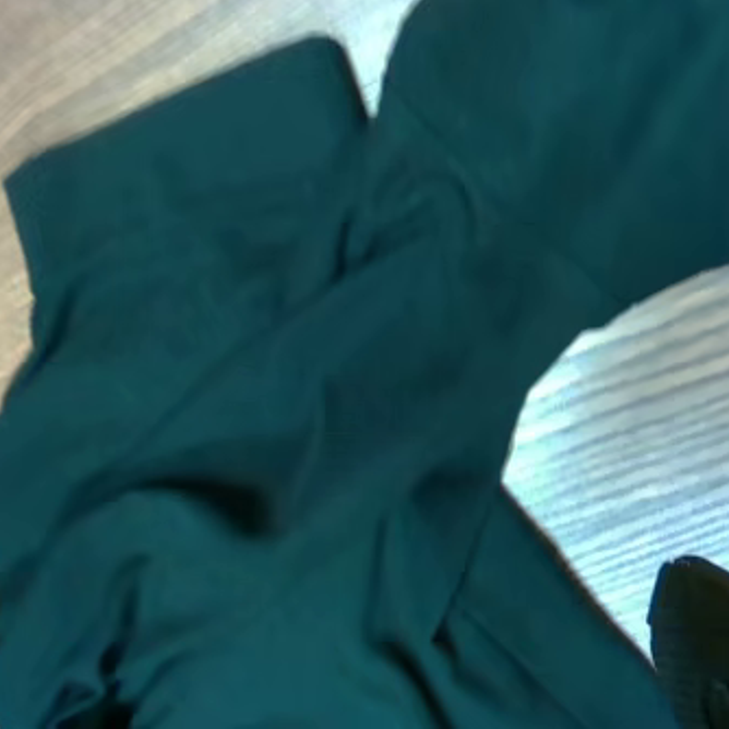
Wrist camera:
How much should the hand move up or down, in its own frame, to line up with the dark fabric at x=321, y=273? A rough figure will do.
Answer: 4 centimeters down
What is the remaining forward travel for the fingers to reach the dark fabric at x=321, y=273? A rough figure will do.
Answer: 23 centimeters
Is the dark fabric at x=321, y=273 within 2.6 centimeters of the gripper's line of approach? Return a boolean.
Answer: False
